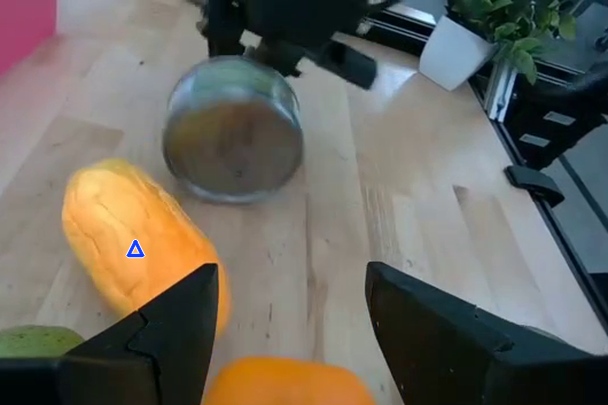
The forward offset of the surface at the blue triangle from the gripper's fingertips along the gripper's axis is 5.0 centimetres.
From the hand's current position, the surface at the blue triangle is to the left.
